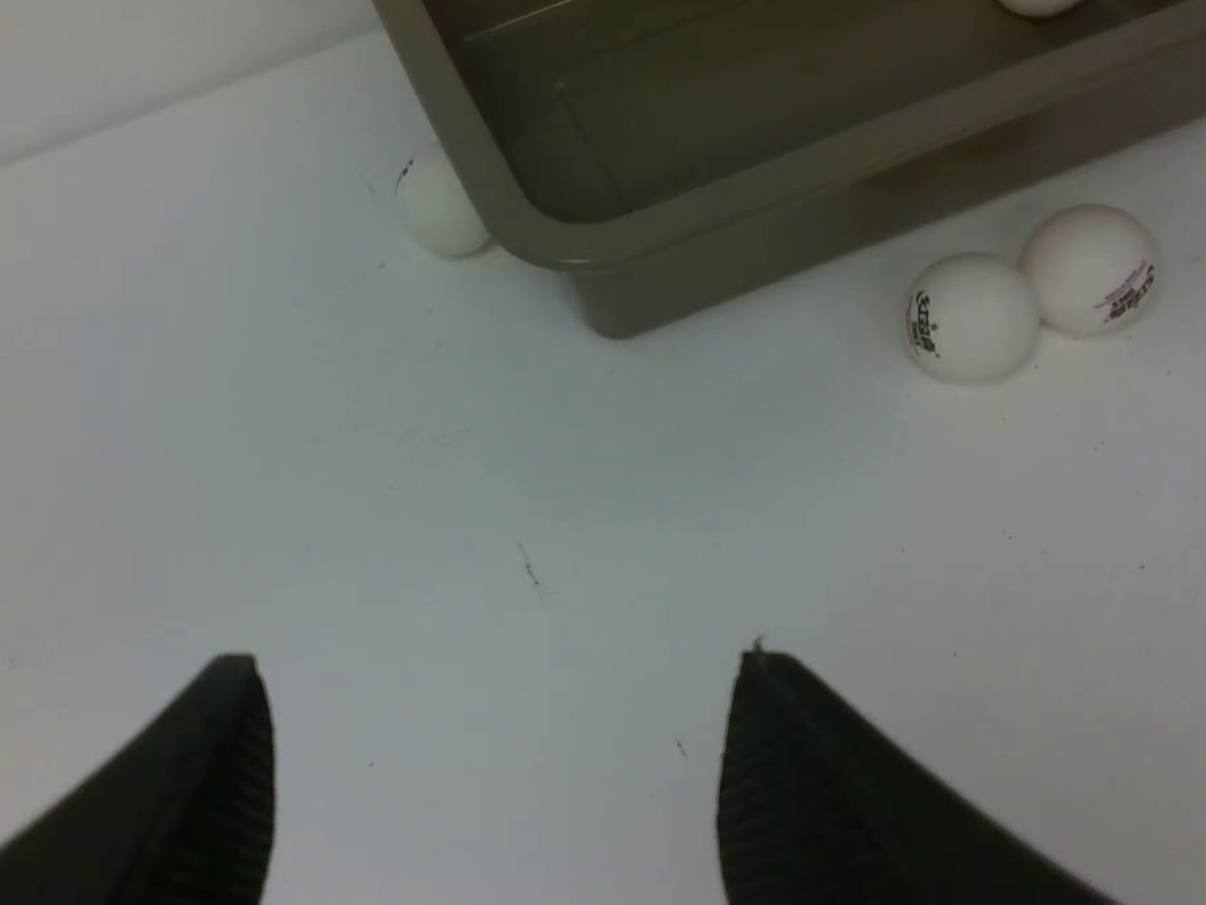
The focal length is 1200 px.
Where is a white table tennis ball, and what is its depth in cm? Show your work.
Location: (971, 298)
Edge pixels: (972, 253), (972, 382)
Size in pixels = 382 − 253 = 129 px
Physical size ≈ 4.0 cm
Distance = focal length × physical size / size in pixels = 1200 × 4.0 / 129 = 37.2 cm
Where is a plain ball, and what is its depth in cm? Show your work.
Location: (442, 221)
Edge pixels: (410, 162), (460, 255)
Size in pixels = √((460 − 410)² + (255 − 162)²) = 106 px
Physical size ≈ 3.8 cm
Distance = focal length × physical size / size in pixels = 1200 × 3.8 / 106 = 43.0 cm
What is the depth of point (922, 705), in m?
0.345
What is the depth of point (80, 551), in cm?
41.0
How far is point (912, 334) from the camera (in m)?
0.388
